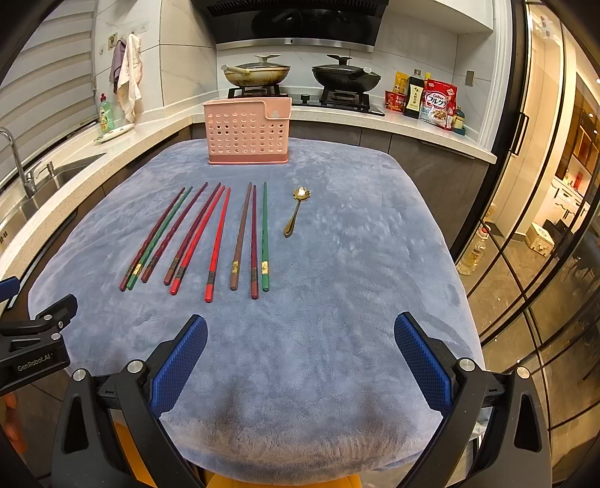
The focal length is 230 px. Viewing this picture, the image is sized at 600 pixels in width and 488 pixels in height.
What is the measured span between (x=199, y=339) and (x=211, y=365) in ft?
0.36

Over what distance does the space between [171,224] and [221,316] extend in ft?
0.62

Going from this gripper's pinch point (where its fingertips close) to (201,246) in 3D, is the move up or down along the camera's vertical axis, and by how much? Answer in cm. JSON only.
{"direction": "up", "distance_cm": 4.5}

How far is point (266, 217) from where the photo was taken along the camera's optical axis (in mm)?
341

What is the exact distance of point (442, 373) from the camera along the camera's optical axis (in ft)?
0.21

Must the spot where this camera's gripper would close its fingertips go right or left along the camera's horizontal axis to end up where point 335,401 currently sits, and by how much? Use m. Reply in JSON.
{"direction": "right", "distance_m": 0.029}

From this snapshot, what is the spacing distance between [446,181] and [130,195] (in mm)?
1126

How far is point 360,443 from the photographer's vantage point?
141 mm

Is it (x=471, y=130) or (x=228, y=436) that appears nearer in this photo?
(x=228, y=436)

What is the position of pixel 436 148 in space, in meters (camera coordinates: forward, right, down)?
(0.758, 0.547, -0.420)

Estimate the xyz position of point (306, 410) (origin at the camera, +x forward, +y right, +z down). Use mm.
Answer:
(164, 4, 133)

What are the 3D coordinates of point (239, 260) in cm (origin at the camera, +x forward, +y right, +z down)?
(27.8, -7.6, 1.0)

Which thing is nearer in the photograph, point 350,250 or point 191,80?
point 350,250

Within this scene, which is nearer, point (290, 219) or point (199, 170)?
point (290, 219)

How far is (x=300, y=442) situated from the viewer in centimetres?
14.2

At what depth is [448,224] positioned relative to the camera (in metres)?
1.01

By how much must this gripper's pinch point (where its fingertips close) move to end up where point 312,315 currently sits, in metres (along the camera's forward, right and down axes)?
(0.104, 0.010, 0.029)

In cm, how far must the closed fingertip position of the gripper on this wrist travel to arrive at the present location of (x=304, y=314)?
10.8

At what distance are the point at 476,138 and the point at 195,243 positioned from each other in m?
1.26

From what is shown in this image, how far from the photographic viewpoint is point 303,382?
0.600 feet

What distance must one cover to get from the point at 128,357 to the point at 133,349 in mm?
12

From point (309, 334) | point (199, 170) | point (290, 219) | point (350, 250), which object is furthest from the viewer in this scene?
point (199, 170)

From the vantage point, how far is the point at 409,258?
0.984ft

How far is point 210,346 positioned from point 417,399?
0.21 m

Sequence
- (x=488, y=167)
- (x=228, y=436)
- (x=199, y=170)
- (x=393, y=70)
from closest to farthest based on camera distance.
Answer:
(x=228, y=436), (x=199, y=170), (x=488, y=167), (x=393, y=70)

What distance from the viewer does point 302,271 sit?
0.28 meters

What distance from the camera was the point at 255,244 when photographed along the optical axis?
0.981ft
